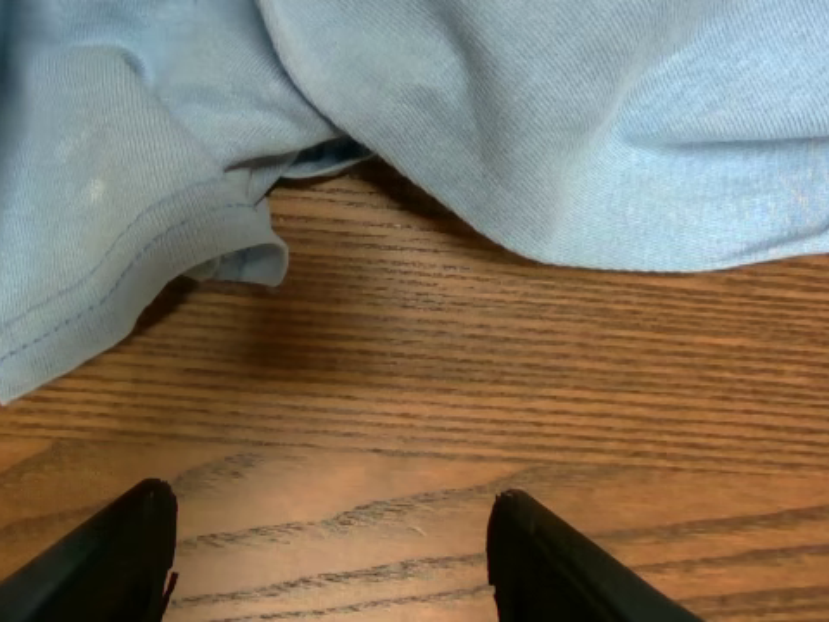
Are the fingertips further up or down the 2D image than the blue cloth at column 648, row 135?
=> down
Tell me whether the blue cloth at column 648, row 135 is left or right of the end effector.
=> right
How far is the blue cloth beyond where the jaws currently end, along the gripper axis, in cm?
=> 6.3
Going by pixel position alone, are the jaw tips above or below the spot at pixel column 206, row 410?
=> below
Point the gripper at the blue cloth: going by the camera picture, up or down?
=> up
